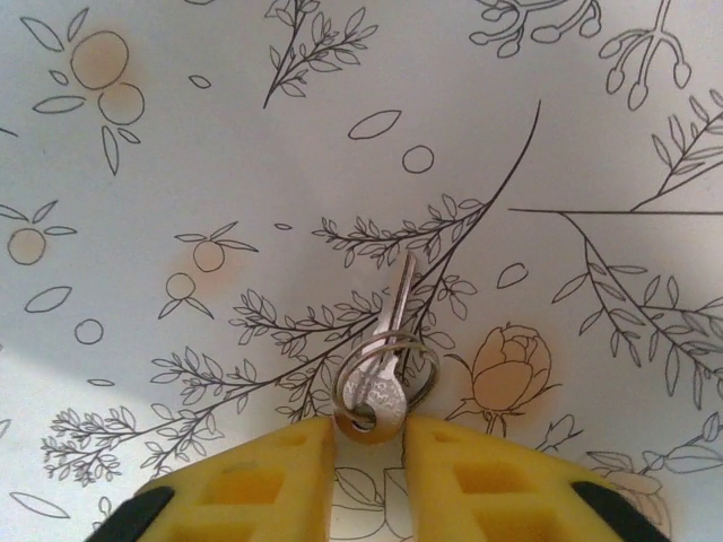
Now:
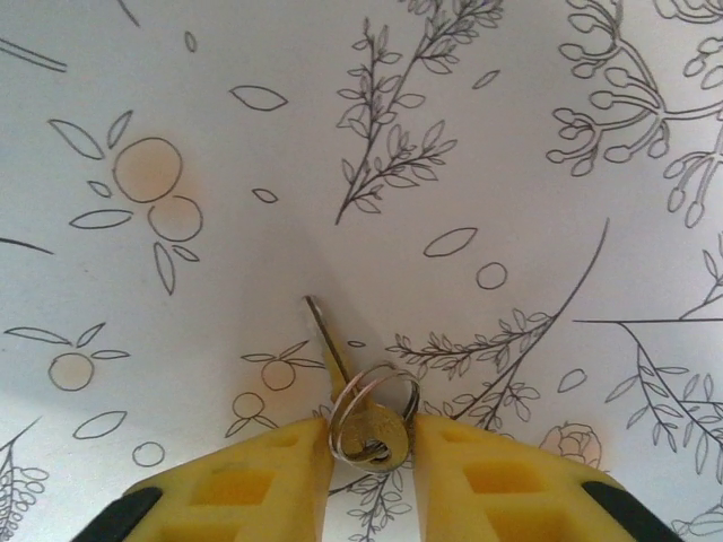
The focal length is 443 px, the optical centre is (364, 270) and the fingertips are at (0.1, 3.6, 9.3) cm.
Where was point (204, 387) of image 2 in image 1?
[140, 266]
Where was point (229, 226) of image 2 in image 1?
[168, 110]
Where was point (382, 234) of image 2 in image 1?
[307, 117]
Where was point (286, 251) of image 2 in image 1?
[218, 134]
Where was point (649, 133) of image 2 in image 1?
[578, 12]
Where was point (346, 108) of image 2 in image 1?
[273, 1]
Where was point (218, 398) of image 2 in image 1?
[153, 277]
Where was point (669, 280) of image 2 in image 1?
[614, 167]
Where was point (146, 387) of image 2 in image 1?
[89, 264]
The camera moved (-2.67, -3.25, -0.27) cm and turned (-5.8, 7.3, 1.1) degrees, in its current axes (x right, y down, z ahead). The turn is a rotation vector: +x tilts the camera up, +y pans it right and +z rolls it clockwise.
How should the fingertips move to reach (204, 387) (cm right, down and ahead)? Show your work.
Match in image 1: (140, 266)
Lens distortion: small
Without the rotation = (140, 266) rotated by (5.8, -7.3, -1.1) degrees = (62, 224)
Parallax in y = 224 - 387 = -163 px
Pixels from centre = 224 - 270 = -46 px
Depth = (focal length × move down - pixels from centre × move ahead) / parallax = (443 × (-3.25) - (-46) × (-0.27)) / (-163) = (-1439.75 - 12.42) / (-163) = -1452.17 / (-163) = 8.9 cm
Right of the camera = (x - centre x) × depth / focal length = (204 - 364) × 8.9 / 443 = -3.2 cm
Down from the camera = (y - centre y) × depth / focal length = (387 - 270) × 8.9 / 443 = 2.4 cm
Offset = (right, down, depth) - fingertips = (-3.2, 2.4, 8.9) - (0.1, 3.6, 9.3) = (-3.3, -1.2, -0.4) cm
Would closing now pinch that exact spot? maybe
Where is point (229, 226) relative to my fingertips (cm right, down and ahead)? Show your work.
Match in image 1: (168, 110)
Lens distortion: small
Without the rotation = (168, 110) rotated by (5.8, -7.3, -1.1) degrees = (81, 48)
Parallax in y = 48 - 226 = -178 px
Pixels from centre = 48 - 270 = -222 px
Depth = (focal length × move down - pixels from centre × move ahead) / parallax = (443 × (-3.25) - (-222) × (-0.27)) / (-178) = (-1439.75 - 59.94) / (-178) = -1499.69 / (-178) = 8.4 cm
Right of the camera = (x - centre x) × depth / focal length = (229 - 364) × 8.4 / 443 = -2.6 cm
Down from the camera = (y - centre y) × depth / focal length = (226 - 270) × 8.4 / 443 = -0.8 cm
Offset = (right, down, depth) - fingertips = (-2.6, -0.8, 8.4) - (0.1, 3.6, 9.3) = (-2.7, -4.4, -0.9) cm
Would closing now pinch that exact spot? no
